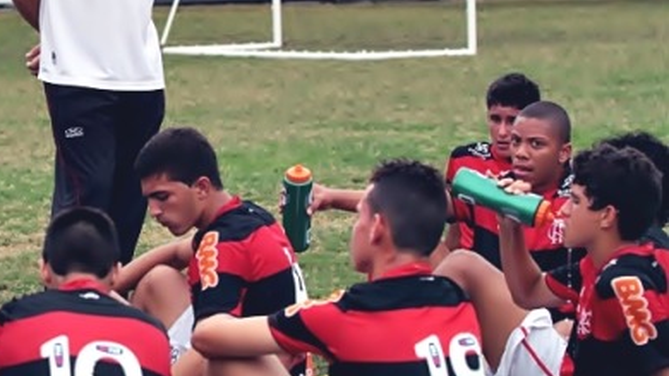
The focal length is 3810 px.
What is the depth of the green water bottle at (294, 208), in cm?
1293.0
